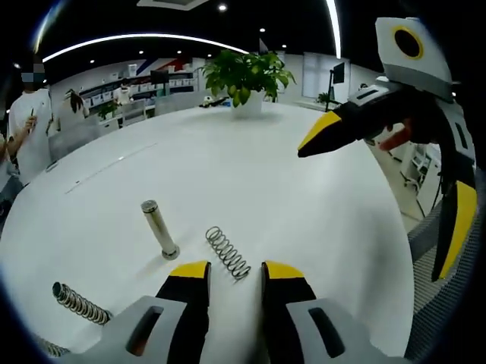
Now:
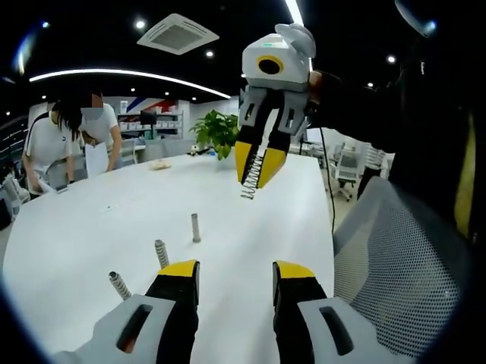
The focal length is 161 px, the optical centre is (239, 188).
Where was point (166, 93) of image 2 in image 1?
[178, 52]
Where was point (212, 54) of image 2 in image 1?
[225, 7]
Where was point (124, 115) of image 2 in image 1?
[134, 78]
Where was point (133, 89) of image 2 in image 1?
[141, 52]
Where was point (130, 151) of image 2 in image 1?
[141, 111]
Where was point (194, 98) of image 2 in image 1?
[209, 55]
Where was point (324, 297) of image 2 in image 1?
on the gripper
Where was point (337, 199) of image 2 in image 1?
hidden
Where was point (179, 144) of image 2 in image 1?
[192, 98]
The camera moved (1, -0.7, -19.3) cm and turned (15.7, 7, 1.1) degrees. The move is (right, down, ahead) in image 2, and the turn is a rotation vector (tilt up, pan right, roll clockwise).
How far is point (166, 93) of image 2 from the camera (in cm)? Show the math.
In image 1: (178, 52)
Lens distortion: too large to triangulate
Estimated depth ≈ 511.7 cm
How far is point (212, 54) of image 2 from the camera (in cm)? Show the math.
In image 1: (225, 7)
Lens distortion: too large to triangulate
Estimated depth ≈ 281.6 cm
